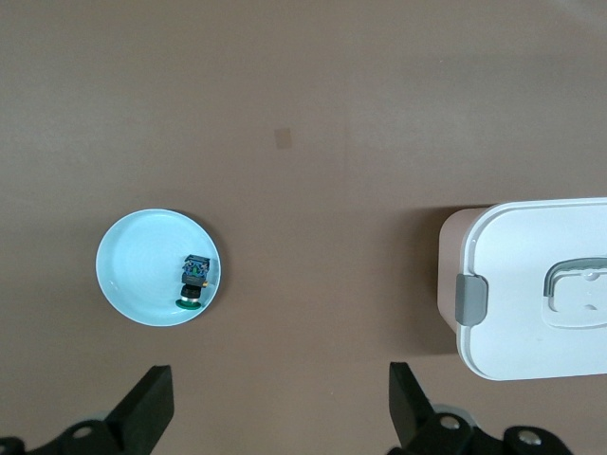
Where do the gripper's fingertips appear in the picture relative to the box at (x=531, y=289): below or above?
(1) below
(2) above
(1)
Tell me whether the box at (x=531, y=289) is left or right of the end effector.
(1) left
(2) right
(2)
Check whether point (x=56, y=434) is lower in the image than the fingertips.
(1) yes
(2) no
(1)
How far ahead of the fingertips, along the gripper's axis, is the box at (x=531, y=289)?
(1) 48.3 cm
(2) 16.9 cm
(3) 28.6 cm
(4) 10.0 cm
(3)
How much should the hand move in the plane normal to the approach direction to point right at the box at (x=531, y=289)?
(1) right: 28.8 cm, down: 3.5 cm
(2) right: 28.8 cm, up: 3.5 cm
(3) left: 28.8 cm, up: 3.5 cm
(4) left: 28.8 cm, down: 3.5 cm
(1)
